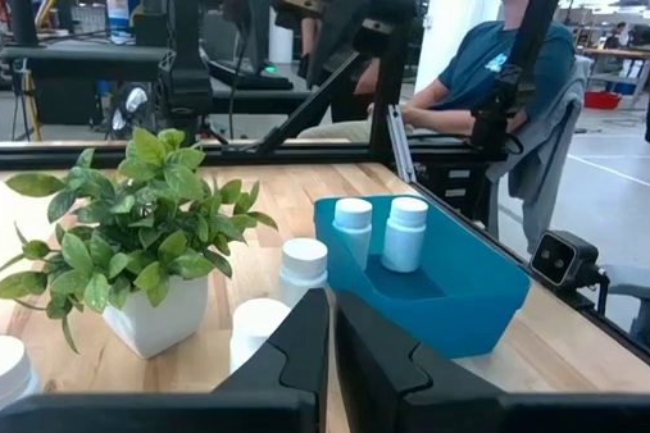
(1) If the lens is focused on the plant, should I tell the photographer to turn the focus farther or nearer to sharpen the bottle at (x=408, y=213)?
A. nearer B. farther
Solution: B
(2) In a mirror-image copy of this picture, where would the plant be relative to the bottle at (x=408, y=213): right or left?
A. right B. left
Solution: A
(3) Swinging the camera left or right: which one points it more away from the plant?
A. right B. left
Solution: A
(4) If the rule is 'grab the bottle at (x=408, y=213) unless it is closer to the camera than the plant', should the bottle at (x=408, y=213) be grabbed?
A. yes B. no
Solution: A
